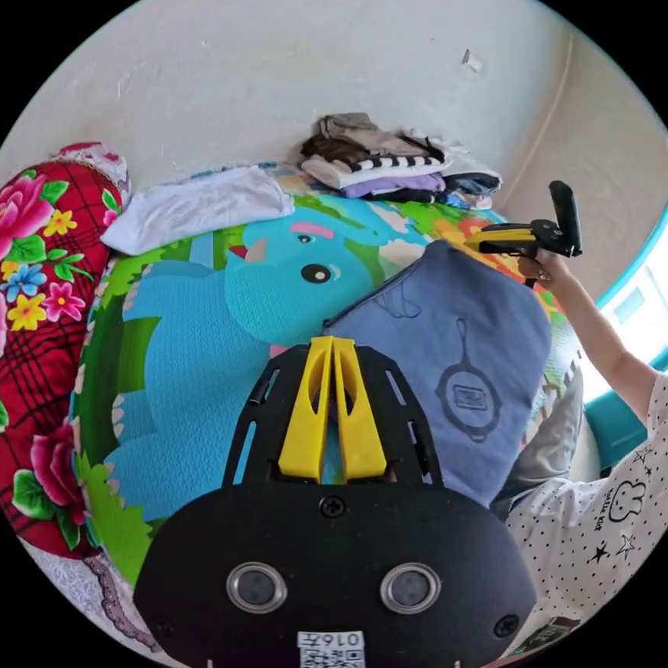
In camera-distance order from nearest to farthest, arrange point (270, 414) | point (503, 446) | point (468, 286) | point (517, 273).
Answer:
point (270, 414) < point (503, 446) < point (468, 286) < point (517, 273)

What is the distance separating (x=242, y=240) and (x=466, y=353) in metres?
0.42

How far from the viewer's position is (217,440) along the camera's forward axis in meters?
0.19

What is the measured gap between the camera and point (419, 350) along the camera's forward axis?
0.866 feet

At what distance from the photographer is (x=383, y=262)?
386 millimetres

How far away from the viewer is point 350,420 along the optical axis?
75mm

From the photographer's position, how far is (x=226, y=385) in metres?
0.22

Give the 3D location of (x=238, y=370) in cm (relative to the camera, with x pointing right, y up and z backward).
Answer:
(-11.0, -4.1, -23.3)

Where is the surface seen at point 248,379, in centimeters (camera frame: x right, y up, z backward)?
(-9.6, -5.1, -22.9)

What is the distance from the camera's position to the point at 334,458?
0.651 ft

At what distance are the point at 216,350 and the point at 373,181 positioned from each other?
22.43 inches

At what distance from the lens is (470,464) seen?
196 millimetres

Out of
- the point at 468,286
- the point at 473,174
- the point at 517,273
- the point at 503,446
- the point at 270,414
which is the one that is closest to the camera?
the point at 270,414

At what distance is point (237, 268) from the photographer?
32.0cm

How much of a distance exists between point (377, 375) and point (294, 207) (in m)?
0.46

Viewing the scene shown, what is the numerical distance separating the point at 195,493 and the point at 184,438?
5.7 centimetres

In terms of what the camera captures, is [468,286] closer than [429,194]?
Yes

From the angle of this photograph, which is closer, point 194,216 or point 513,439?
point 513,439

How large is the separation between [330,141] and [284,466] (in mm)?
807

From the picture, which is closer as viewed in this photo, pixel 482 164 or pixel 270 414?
pixel 270 414

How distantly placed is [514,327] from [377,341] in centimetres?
22.7

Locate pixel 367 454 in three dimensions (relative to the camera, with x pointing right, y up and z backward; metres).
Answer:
(0.011, -0.039, -0.064)

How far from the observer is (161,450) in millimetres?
162
